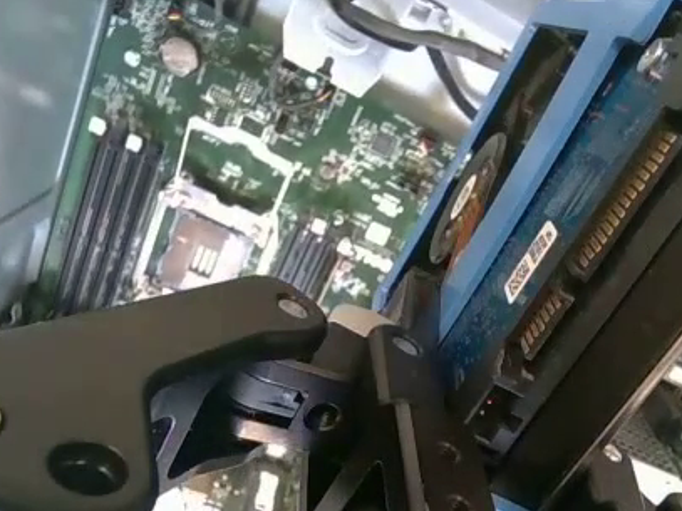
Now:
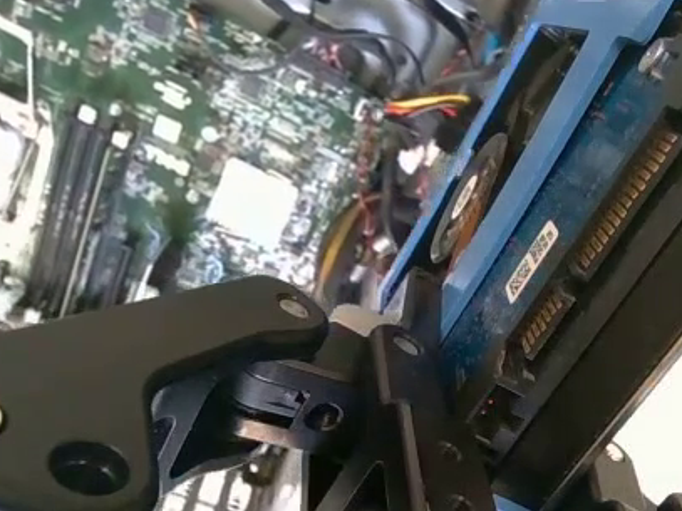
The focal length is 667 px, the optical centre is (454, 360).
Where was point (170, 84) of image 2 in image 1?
[386, 196]
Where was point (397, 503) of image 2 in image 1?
on the gripper
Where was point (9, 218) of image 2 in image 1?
hidden
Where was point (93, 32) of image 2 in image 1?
[326, 154]
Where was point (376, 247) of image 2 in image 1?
hidden
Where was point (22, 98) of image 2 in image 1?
[258, 211]
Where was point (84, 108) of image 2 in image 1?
[310, 218]
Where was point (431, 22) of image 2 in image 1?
hidden
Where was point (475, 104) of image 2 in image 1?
out of view
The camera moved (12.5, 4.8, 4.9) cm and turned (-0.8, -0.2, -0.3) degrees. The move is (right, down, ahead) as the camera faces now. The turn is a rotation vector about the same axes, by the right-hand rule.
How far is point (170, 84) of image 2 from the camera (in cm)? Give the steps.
In image 1: (386, 196)
Lens distortion: small
With the camera's turn undone = (386, 196) rotated by (0.8, 0.2, 0.3) degrees = (389, 186)
Parallax in x = 389 - 170 = 219 px
Pixels from centre = 389 - 454 = -65 px
Depth = (focal length * move right - pixels from centre * move ahead) / parallax = (667 * 12.5 - (-65) * 4.9) / 219 = (8337.5 - (-318.5)) / 219 = 8656 / 219 = 39.5 cm
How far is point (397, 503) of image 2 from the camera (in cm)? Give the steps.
In image 1: it moves with the camera, so can't triangulate
Depth ≈ 8.2 cm
